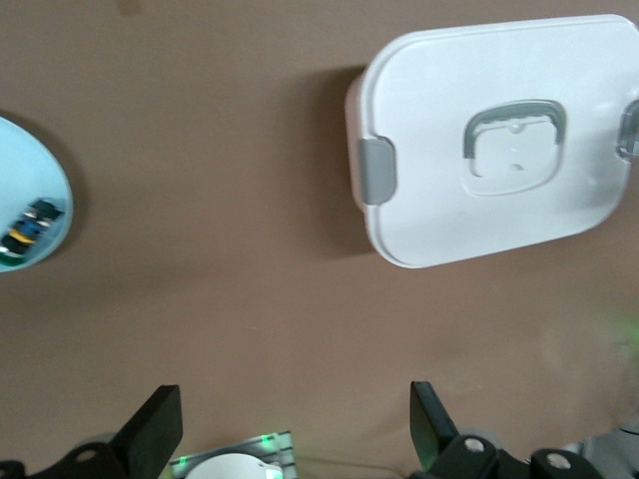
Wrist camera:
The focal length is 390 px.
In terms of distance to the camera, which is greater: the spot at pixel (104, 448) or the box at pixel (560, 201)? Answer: The box at pixel (560, 201)
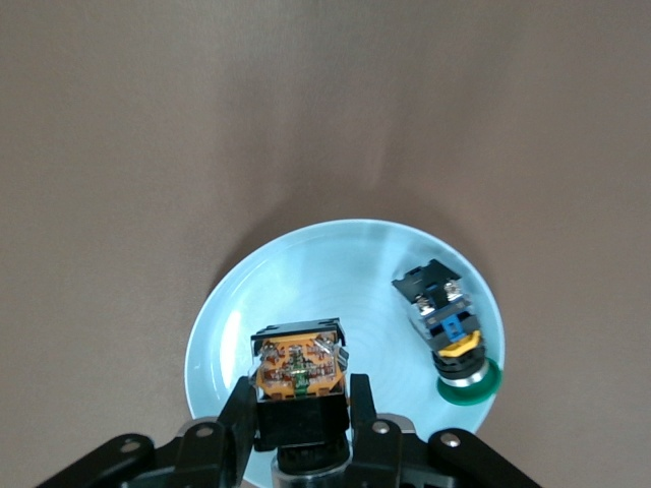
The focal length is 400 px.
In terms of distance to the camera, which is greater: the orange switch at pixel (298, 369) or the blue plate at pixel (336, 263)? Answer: The blue plate
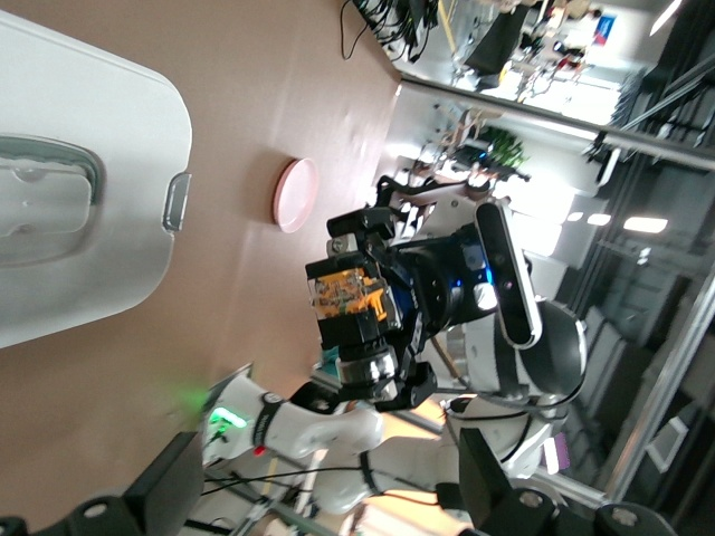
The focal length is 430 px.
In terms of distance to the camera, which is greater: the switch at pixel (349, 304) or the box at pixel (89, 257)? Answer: The box
